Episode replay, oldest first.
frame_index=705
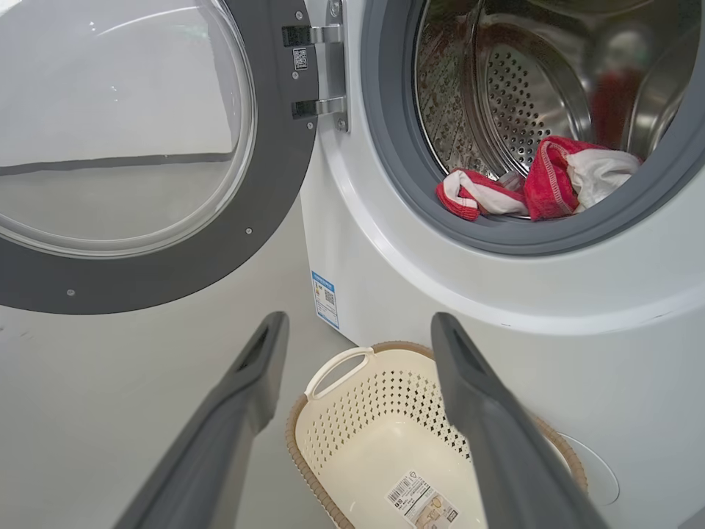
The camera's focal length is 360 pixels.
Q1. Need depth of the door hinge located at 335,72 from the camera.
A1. About 463 millimetres.

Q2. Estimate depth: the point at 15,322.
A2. About 832 millimetres.

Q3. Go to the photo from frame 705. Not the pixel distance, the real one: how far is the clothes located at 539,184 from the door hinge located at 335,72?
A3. About 279 millimetres.

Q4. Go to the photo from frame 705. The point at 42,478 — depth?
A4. About 498 millimetres.

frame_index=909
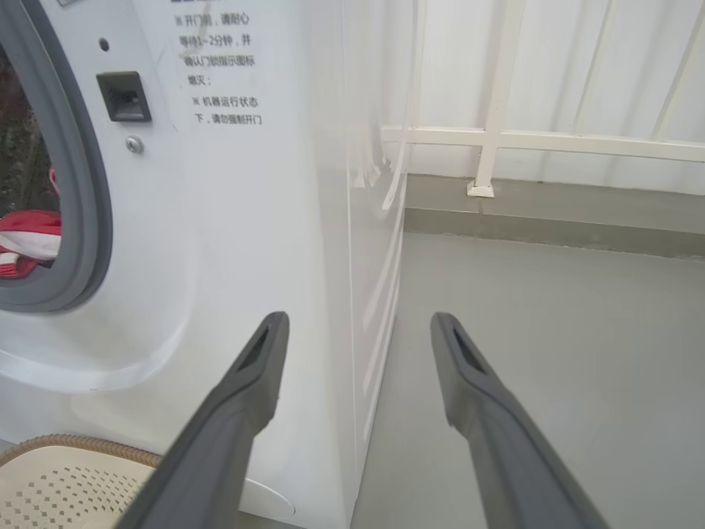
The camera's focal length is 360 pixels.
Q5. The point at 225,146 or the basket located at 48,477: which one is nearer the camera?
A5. The point at 225,146.

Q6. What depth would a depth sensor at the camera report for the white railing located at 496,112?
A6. About 1020 millimetres.

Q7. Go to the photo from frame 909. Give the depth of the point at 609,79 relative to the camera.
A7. About 992 millimetres.

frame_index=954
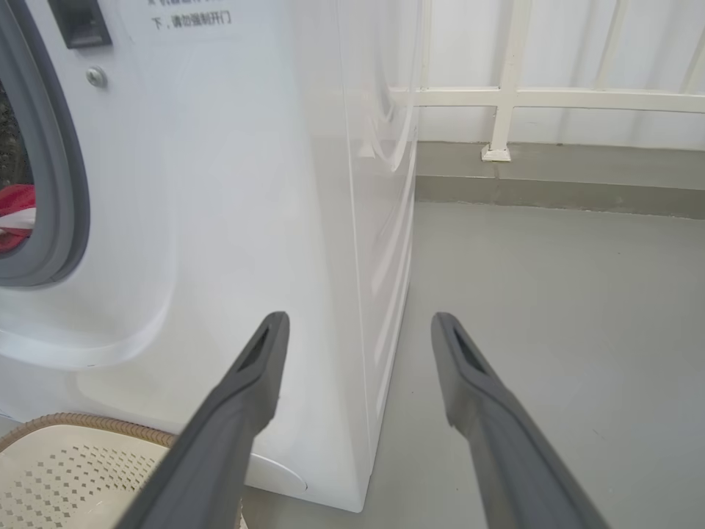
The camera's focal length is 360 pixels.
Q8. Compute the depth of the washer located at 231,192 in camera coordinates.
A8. About 160 millimetres.

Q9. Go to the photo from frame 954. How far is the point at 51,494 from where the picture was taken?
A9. About 390 millimetres.

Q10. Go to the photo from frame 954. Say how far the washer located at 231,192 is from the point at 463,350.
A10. About 120 millimetres.

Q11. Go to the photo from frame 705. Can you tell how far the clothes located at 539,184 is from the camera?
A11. About 405 millimetres.

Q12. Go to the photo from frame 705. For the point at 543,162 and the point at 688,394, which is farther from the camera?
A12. The point at 543,162.

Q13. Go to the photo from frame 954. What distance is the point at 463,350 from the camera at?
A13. About 90 millimetres.

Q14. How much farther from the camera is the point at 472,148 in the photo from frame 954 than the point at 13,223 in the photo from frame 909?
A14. 806 millimetres.

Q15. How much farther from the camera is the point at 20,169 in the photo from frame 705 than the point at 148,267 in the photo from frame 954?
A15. 109 millimetres.

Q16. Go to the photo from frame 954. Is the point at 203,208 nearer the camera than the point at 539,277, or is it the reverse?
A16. The point at 203,208.

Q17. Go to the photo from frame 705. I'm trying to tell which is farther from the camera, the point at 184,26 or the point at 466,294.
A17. The point at 466,294.

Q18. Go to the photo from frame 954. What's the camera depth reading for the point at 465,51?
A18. About 1037 millimetres.

